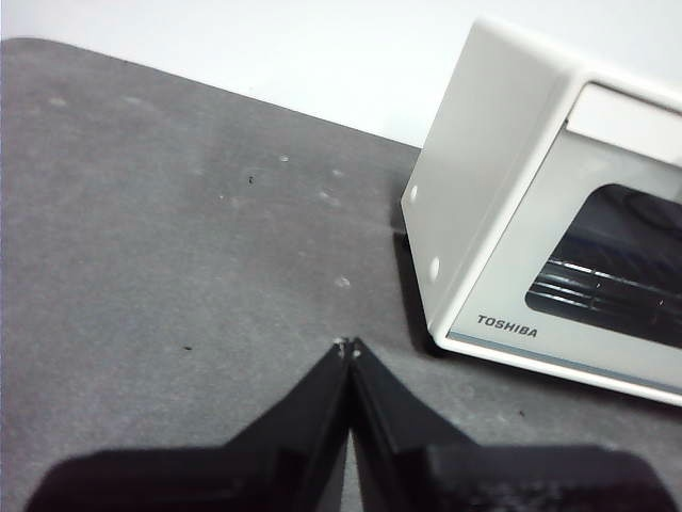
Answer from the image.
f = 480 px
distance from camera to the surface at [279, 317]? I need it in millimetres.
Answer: Approximately 328 mm
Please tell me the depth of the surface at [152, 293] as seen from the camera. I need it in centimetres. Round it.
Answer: Approximately 31 cm
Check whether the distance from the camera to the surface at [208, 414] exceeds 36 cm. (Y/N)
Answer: N
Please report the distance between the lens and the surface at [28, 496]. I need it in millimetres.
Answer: Approximately 193 mm
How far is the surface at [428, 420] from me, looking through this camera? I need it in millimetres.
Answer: Approximately 86 mm
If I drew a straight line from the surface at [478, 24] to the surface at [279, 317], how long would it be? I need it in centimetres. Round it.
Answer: Approximately 27 cm
